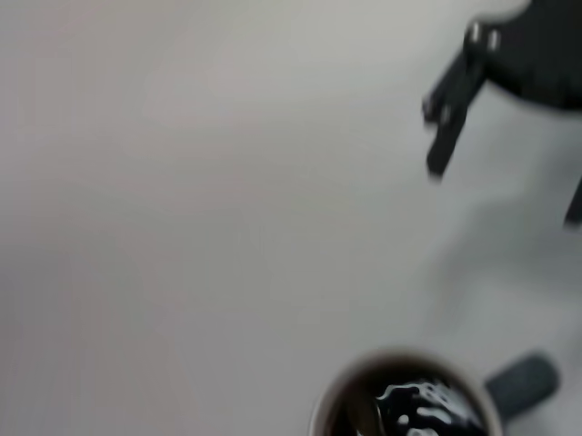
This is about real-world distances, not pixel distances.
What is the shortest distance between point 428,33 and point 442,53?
22 mm

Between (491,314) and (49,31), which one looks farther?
(49,31)

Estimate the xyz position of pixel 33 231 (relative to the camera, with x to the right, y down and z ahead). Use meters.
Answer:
(-0.201, 0.009, 0.448)

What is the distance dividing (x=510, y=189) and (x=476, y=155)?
32mm

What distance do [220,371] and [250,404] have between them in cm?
3.0

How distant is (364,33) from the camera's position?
1.404ft

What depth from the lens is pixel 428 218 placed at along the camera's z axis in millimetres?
354

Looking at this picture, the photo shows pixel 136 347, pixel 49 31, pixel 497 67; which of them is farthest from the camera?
pixel 49 31

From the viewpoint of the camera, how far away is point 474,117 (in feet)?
1.220

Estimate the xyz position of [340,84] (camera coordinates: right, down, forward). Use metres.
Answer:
(0.042, -0.102, 0.416)

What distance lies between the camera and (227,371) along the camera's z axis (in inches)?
13.91

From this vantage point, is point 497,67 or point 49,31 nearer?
point 497,67

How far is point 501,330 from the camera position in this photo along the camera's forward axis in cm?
31.3

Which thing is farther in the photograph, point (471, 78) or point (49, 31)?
point (49, 31)

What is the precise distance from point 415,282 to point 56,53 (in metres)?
0.399

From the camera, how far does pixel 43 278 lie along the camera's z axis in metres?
0.425

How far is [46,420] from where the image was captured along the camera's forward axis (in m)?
0.375

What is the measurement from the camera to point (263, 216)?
0.390 metres

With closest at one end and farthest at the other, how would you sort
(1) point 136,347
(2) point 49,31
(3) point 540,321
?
(3) point 540,321
(1) point 136,347
(2) point 49,31

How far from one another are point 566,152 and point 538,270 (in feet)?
0.257

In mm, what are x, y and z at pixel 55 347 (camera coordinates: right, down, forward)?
(-163, 91, 397)

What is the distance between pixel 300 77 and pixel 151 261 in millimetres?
180

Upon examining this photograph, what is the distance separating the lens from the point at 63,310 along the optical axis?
408 mm
